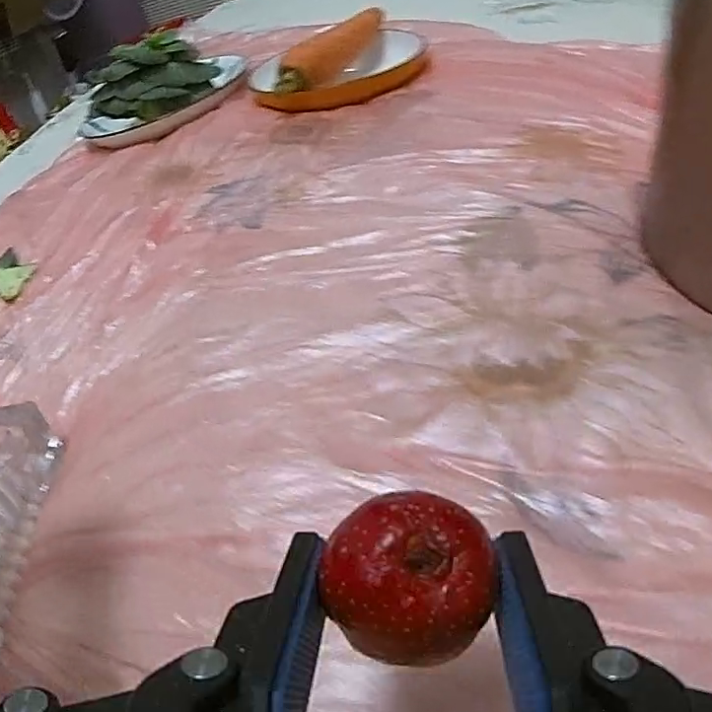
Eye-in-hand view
Question: Dragging both straight at the camera, does the carrot reach it before the red apple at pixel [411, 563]?
Answer: No.

Question: Using a heat-style depth colormap where near is light and far is dark, would the red apple or the carrot be the darker patch? Answer the red apple or the carrot.
Answer: The carrot.

Question: If a banner gradually covered the image from the top down, which of the red apple or the carrot would be hidden first?
Answer: The carrot.

